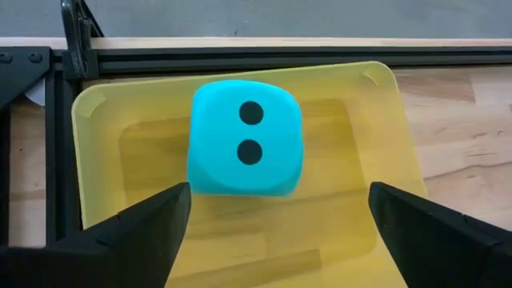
Which is nearer to us in this shot, the teal die located at [245, 138] or the translucent yellow tray located at [376, 128]? Tell me briefly. Answer: That's the teal die.
What does the teal die located at [245, 138] measure across? Tell me briefly. Answer: 7.5 centimetres
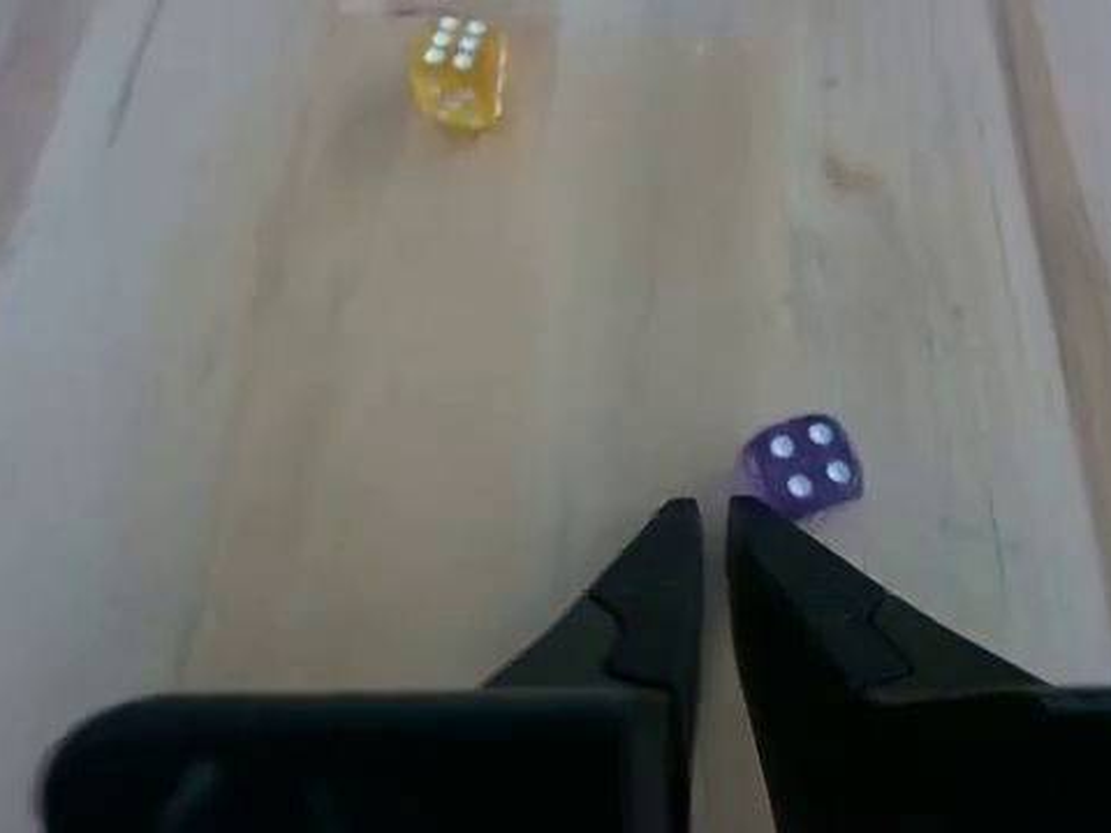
What does the purple die located at [802, 466] measure across? Tell me briefly. Answer: 1.5 centimetres
